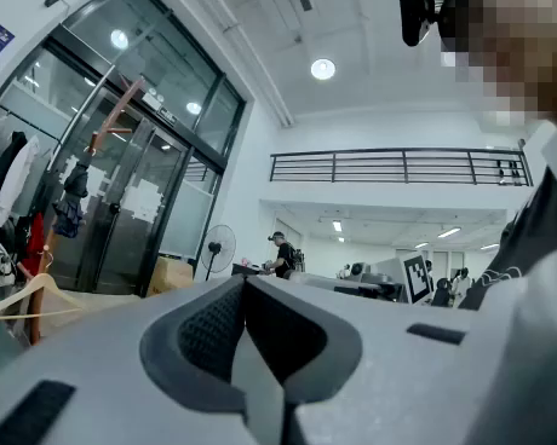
Give the pixel coordinates of a stand. Write "can't see it" for anything that's not in the picture.

(110, 120)

